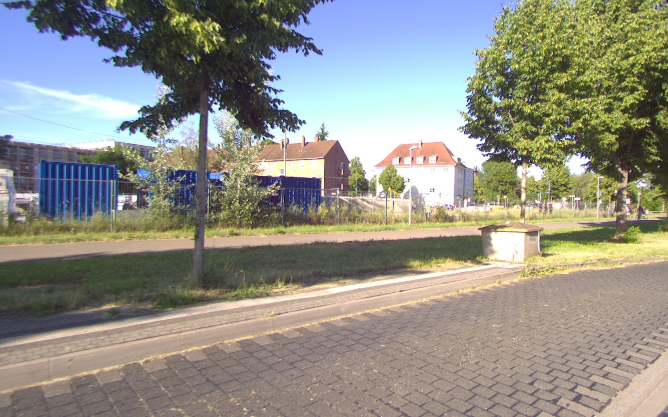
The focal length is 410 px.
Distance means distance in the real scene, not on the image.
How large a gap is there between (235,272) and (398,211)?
58.3 feet

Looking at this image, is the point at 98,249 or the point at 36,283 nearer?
the point at 36,283

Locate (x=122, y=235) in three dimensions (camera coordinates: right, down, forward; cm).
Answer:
(-709, 88, 1392)

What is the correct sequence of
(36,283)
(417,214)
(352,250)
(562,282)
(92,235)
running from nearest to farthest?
(36,283) < (562,282) < (352,250) < (92,235) < (417,214)

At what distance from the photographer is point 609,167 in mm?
22060

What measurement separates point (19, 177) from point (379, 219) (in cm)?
1609

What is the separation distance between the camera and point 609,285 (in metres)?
7.27

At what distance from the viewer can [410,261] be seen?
29.4ft

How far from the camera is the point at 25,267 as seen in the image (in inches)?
310

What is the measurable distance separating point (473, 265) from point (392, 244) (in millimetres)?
4328

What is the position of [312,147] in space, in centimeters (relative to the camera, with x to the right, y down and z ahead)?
(-412, -1153, 8001)

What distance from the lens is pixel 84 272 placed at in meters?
7.40

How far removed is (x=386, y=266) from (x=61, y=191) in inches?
515

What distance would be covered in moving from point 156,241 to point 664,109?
65.5ft

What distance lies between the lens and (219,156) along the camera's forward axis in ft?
60.3

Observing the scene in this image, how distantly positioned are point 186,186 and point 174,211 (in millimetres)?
1711

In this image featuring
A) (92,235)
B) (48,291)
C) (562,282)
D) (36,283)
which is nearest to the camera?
(48,291)

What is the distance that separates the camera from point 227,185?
55.9 feet

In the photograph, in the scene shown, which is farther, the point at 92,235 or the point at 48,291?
the point at 92,235

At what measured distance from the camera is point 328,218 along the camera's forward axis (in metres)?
21.1

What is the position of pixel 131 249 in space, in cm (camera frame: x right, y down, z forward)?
(-555, 110, 1139)

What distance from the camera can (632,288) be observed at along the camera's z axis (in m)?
7.15

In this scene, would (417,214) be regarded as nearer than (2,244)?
No
